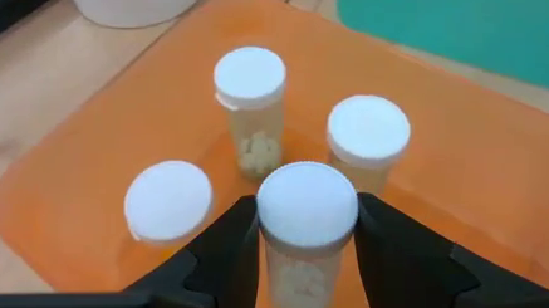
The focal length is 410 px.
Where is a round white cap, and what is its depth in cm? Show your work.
Pixel: (251, 69)
Opposite edges: (214, 77), (284, 77)
Size in the image = 284 - 214 = 70 px
True size ≈ 2.5 cm
Distance from the camera = focal length * true size / size in the image = 410 * 2.5 / 70 = 14.6 cm
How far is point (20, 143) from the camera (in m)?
0.217
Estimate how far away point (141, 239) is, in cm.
11.5
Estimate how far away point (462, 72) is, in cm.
22.9
